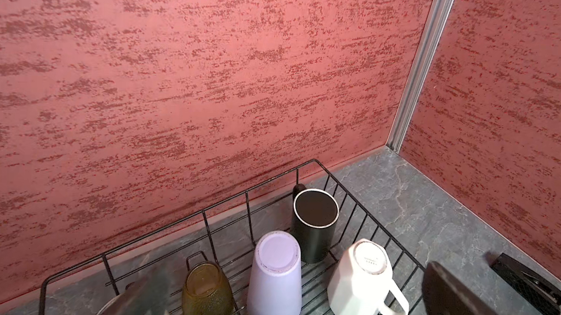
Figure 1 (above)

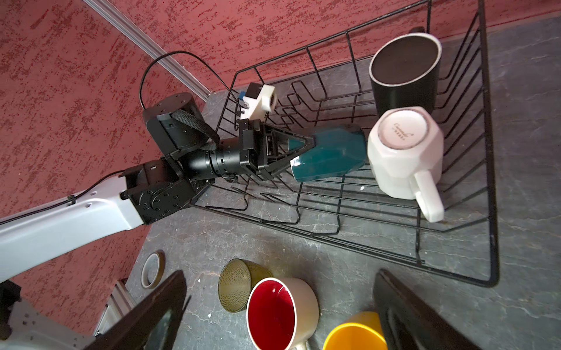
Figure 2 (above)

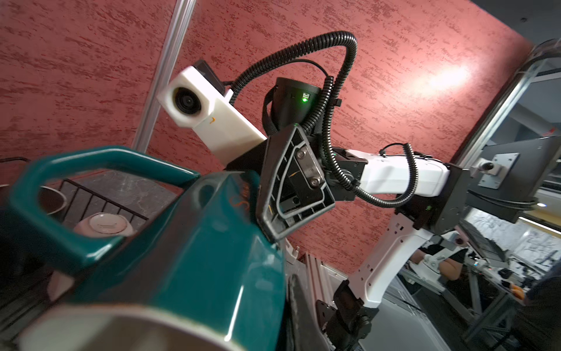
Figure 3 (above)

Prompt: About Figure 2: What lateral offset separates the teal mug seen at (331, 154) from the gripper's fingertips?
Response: 8.2 centimetres to the right

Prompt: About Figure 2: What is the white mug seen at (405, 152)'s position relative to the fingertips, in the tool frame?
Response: 13.3 centimetres to the right, 1.3 centimetres up, 12.3 centimetres forward

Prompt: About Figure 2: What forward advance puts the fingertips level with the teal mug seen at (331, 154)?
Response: ~20.5 centimetres

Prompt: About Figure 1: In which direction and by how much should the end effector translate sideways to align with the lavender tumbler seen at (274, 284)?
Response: 2.3 centimetres to the left

